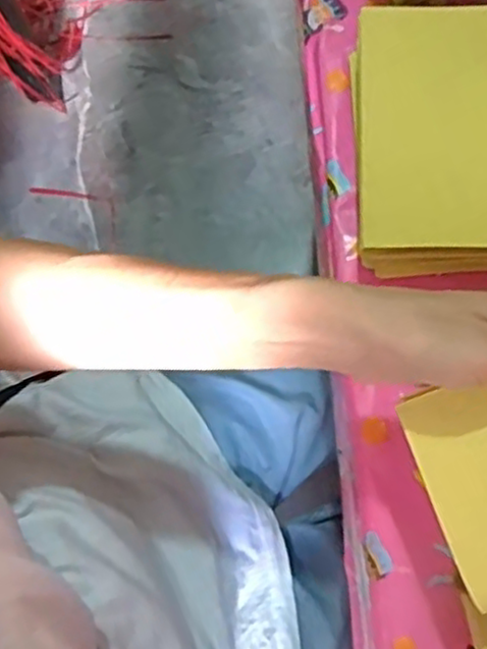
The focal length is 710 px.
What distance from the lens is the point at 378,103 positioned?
43.9 cm

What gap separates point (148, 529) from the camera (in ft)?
1.91

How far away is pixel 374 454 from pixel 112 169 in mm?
1008

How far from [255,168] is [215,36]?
284mm

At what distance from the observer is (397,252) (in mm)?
422

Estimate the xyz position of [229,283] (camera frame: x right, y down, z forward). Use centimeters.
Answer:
(-0.5, -2.0, 34.0)

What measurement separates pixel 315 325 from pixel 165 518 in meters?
0.31

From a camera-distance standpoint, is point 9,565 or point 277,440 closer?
point 9,565

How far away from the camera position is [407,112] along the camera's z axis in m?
0.44

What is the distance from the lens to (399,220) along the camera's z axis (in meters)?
0.42

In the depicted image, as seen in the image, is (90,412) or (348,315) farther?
(90,412)

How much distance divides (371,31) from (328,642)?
18.39 inches

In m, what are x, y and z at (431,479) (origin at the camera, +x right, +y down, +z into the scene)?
(0.094, 0.077, 0.351)

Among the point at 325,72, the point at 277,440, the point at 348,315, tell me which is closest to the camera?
the point at 348,315

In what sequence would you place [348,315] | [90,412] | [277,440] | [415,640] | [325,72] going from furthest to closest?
[277,440] > [90,412] > [325,72] > [415,640] > [348,315]

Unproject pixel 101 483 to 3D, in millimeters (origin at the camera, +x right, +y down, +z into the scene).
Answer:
(-108, 123, 582)

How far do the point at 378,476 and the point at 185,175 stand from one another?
925mm

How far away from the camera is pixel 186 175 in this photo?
1281mm

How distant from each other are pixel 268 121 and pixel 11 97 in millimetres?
471

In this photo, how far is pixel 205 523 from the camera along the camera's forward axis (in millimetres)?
589

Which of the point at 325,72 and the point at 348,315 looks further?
the point at 325,72

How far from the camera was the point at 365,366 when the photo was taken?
0.34 metres

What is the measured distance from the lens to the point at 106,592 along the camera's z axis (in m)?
0.47
